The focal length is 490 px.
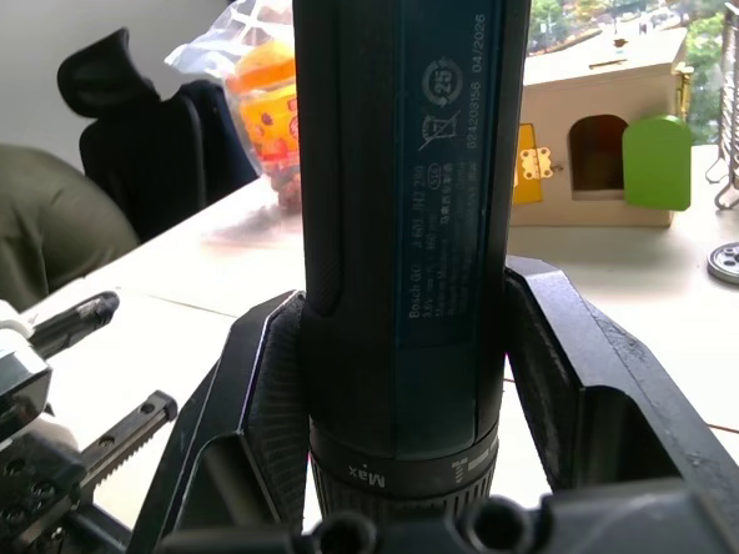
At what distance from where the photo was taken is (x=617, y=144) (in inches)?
12.92

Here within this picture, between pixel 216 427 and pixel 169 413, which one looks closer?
pixel 216 427

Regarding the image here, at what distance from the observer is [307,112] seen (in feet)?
0.23

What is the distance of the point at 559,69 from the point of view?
0.33m

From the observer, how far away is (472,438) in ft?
0.28

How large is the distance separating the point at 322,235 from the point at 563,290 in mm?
37

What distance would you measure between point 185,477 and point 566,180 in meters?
0.35

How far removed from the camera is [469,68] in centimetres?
6.2

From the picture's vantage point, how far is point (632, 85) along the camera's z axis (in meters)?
0.30

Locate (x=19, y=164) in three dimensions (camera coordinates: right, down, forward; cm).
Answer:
(-57.8, -18.6, 77.8)

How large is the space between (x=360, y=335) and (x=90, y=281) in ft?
2.03

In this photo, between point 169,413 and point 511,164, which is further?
point 169,413

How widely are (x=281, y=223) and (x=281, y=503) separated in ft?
1.79

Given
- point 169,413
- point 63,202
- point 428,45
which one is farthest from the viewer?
point 63,202

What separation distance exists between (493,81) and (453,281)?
1.10 inches

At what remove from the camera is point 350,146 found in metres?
0.07

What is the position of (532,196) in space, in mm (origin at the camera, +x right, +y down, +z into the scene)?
(127, -62, 377)

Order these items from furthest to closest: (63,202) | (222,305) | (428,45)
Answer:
(63,202) → (222,305) → (428,45)

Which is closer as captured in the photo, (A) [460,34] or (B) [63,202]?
(A) [460,34]

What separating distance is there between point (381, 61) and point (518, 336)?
0.148 feet

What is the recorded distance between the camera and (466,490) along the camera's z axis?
0.09 meters

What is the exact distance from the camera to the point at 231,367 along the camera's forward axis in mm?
69

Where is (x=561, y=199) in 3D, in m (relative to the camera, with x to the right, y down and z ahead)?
(0.144, -0.058, 0.363)
